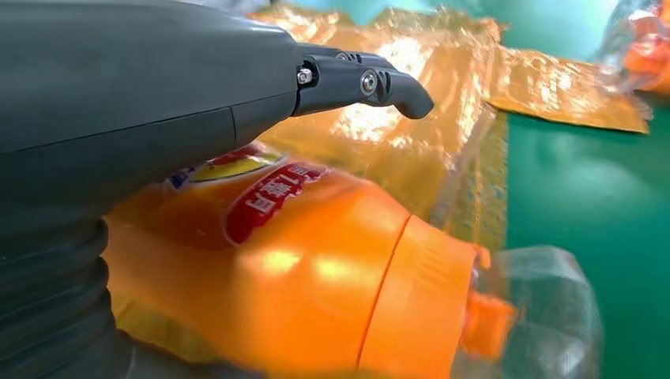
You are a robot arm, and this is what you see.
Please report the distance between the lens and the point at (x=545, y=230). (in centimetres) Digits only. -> 20.1
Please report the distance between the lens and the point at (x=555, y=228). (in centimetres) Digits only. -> 20.2
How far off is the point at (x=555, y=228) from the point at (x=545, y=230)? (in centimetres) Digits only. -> 0.7
